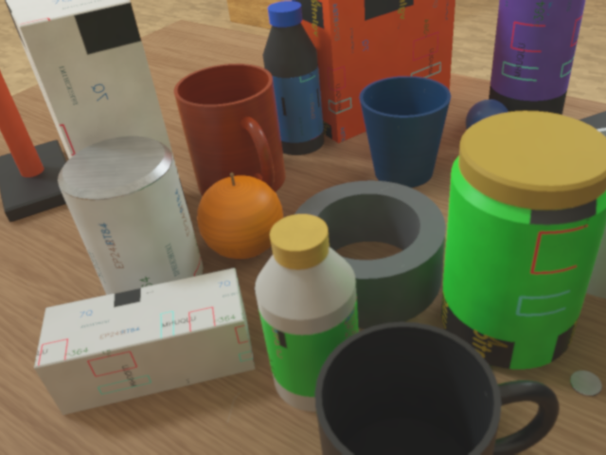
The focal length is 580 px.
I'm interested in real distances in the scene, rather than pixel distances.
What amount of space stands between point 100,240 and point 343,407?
0.194m

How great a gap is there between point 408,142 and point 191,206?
0.667 feet

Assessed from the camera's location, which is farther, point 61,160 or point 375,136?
point 61,160

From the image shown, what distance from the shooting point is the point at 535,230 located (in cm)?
28.6

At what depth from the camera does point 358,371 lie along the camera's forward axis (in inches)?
11.88

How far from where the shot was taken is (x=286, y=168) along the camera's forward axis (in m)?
0.570

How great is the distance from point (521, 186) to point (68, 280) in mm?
356

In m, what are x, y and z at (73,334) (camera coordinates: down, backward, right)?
(0.064, -0.358, -0.138)

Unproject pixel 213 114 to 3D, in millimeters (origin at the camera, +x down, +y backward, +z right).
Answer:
(-91, -472, -72)

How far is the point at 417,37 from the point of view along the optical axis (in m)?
0.586

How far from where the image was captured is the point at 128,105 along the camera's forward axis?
16.72 inches

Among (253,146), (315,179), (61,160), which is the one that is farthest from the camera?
(61,160)

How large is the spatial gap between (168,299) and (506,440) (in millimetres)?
216

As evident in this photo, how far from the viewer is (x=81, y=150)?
1.336 feet

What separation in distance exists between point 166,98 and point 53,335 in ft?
1.388

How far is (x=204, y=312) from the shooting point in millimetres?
361

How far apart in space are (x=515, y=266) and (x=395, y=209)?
0.484ft

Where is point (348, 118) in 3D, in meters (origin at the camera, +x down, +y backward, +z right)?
(-0.110, -0.588, 0.047)

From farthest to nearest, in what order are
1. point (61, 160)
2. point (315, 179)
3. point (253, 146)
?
point (61, 160)
point (315, 179)
point (253, 146)

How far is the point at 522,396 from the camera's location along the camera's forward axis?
10.42 inches

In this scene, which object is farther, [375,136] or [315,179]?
[315,179]

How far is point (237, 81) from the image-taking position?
1.773 feet
